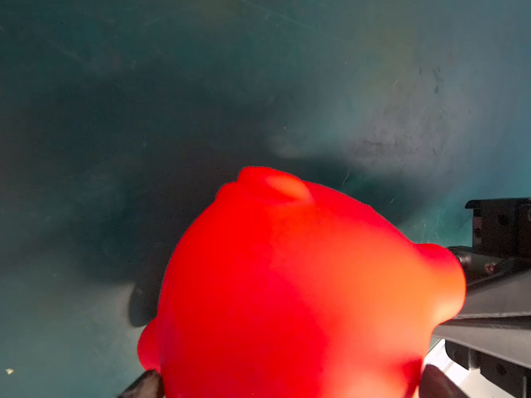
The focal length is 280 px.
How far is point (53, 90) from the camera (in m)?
0.098
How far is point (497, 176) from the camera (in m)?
0.278
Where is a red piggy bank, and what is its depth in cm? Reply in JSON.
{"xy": [306, 303], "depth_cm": 8.3}
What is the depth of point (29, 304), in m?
0.115
